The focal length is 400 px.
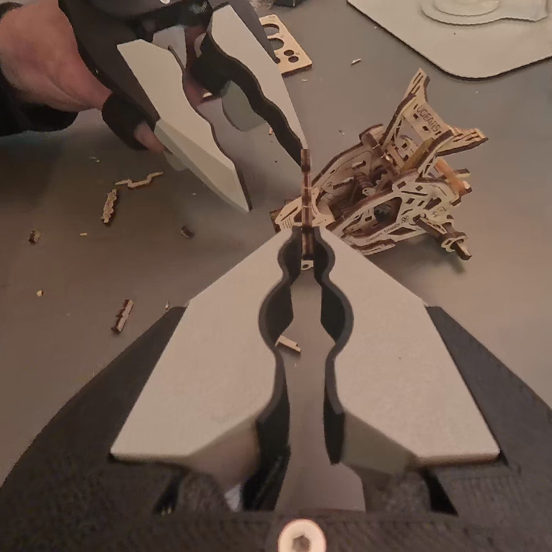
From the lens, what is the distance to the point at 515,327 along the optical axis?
0.184 meters

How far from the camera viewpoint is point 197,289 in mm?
226

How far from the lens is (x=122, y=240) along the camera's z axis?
0.258 meters

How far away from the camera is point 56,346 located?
21.8cm

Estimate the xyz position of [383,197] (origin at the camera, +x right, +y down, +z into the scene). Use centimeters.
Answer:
(5.2, -3.8, 18.7)

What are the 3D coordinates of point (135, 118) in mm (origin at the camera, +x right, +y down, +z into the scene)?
(-77, -88, 228)

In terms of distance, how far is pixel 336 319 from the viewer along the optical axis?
103 millimetres

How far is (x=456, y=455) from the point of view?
63 mm

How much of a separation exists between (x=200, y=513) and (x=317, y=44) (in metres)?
0.416

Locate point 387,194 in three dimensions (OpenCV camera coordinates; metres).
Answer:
(0.054, -0.039, 0.186)

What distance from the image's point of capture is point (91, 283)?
24.1 centimetres

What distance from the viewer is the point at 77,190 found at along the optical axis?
0.963ft

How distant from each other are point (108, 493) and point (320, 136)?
0.902ft

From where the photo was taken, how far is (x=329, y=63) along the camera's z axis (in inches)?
14.00
